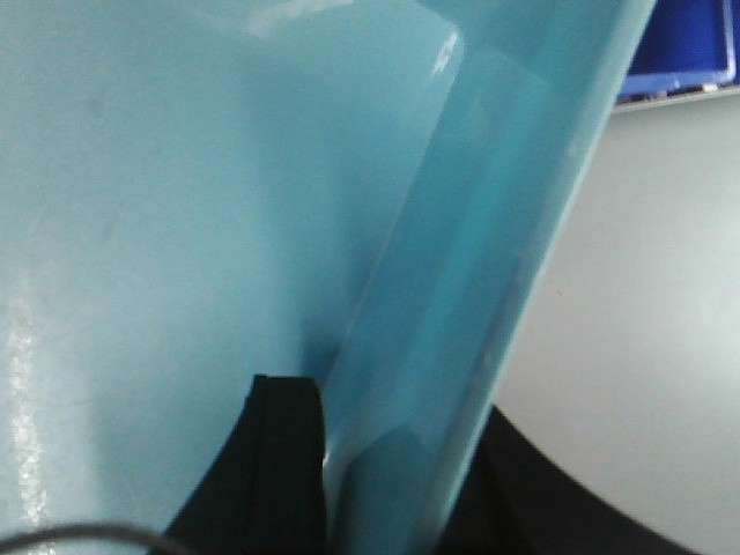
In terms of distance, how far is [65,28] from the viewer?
0.445ft

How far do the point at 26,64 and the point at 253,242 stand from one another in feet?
0.221

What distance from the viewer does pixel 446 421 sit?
8.1 cm

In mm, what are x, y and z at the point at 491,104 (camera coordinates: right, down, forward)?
(28, -36, 133)

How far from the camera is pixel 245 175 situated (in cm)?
15.2

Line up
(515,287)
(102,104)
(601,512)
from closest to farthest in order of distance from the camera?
(601,512)
(515,287)
(102,104)

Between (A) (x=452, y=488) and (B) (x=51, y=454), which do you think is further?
(B) (x=51, y=454)

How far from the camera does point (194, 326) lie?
0.505 ft

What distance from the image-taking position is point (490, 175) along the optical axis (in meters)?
0.116

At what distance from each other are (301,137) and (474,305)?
0.078 metres

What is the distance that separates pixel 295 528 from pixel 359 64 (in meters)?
0.119

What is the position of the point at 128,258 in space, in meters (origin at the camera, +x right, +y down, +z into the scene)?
(-0.062, 0.000, 0.149)

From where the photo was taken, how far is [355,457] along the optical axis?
0.111 meters

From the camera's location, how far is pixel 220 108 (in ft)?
0.485

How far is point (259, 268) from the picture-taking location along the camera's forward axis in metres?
0.155

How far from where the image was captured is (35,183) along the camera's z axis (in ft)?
0.458

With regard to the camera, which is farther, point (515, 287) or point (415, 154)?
point (415, 154)

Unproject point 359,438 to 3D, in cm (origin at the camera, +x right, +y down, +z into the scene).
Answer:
(-0.2, 3.7, 11.7)

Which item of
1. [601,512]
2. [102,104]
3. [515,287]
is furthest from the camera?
[102,104]

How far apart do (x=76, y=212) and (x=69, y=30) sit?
4.3cm

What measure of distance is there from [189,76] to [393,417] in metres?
0.098

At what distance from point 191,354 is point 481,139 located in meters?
0.094

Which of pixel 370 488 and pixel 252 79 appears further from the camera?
pixel 252 79
